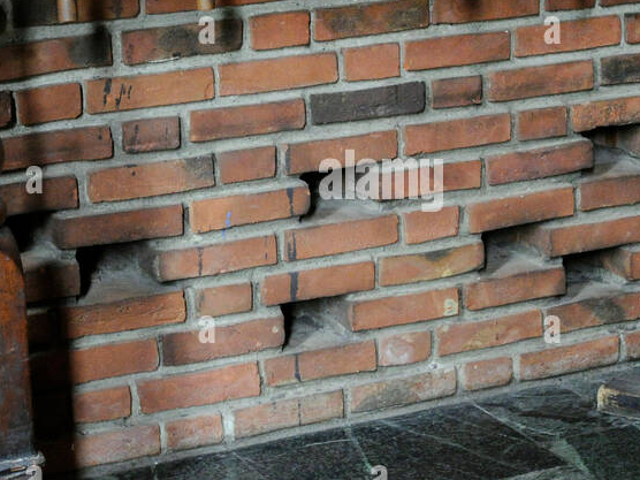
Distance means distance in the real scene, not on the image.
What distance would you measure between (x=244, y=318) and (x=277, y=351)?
9 cm

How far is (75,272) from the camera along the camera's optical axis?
9.75 feet

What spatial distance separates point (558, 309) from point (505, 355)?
5.6 inches

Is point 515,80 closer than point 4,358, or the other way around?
point 4,358

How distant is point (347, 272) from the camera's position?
125 inches

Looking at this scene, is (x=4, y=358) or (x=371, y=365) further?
(x=371, y=365)

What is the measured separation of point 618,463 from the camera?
2.96m

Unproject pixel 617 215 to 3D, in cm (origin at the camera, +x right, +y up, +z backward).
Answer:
(59, 5, -337)

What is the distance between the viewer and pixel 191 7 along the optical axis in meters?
2.94

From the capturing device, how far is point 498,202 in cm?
325

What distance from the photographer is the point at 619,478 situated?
2.90 metres

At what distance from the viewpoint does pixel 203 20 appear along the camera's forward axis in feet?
9.68

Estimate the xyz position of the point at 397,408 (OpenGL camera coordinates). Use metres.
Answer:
(0.15, -0.32, -3.23)

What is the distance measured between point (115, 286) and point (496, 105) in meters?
0.79

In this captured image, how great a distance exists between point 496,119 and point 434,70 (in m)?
0.16

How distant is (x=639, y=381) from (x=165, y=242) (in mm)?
925

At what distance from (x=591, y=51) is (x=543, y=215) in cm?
33

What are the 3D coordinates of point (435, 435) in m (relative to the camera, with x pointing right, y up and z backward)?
(0.21, -0.36, -3.12)

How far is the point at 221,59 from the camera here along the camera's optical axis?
2980 millimetres

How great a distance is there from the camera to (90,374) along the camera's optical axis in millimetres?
3017

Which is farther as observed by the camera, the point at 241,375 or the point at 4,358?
the point at 241,375
